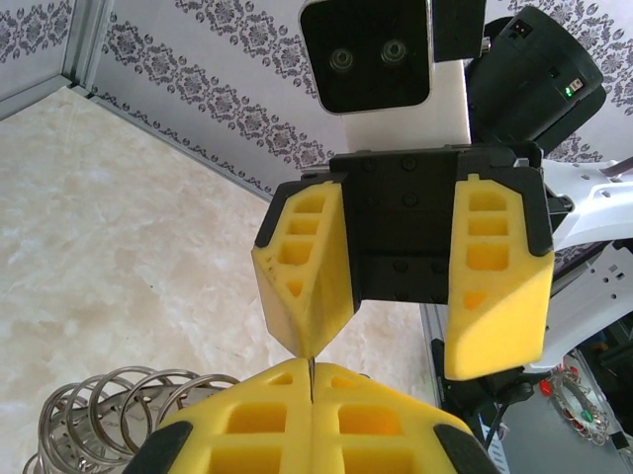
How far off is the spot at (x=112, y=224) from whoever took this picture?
475 mm.

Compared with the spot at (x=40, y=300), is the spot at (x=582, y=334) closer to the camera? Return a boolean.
False

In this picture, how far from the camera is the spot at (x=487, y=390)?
562 mm.

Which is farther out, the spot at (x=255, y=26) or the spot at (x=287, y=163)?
The spot at (x=287, y=163).

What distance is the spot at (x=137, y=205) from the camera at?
517 mm.

